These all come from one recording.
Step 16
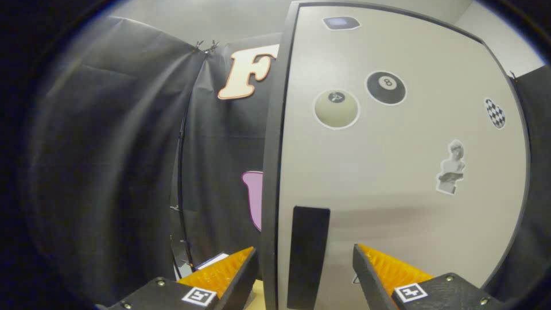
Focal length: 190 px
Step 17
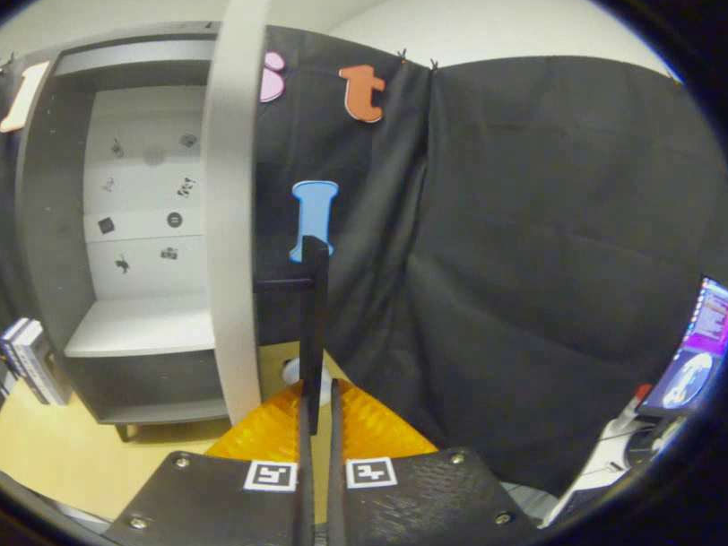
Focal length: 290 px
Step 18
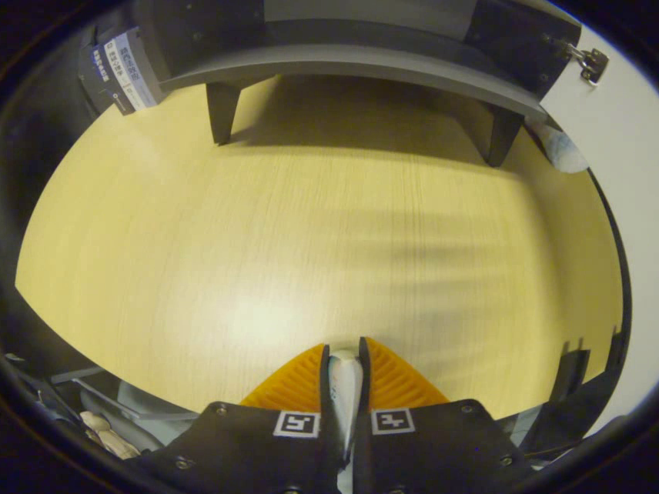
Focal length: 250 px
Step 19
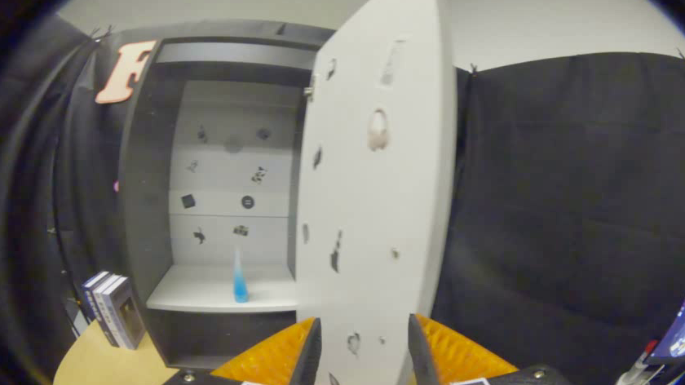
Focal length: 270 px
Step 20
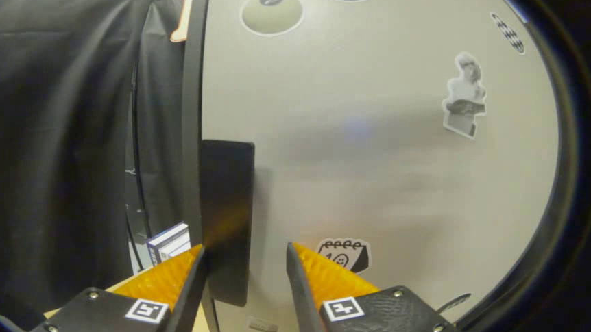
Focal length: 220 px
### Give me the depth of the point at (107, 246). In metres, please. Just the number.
0.489

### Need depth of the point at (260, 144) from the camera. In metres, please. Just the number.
0.126

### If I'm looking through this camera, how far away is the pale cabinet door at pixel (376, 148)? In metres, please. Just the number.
0.119

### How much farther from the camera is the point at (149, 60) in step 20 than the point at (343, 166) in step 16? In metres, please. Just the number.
0.471

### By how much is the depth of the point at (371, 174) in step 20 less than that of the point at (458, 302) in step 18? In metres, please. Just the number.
0.067

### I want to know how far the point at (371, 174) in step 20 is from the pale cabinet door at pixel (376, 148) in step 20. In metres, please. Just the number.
0.017

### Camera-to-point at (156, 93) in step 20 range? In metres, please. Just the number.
0.701

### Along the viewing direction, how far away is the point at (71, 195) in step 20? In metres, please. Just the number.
0.378

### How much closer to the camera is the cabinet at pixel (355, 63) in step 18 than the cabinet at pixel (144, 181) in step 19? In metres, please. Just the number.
0.336

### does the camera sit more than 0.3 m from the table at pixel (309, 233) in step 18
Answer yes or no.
no

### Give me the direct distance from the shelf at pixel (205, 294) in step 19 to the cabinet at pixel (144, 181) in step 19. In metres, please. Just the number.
0.320

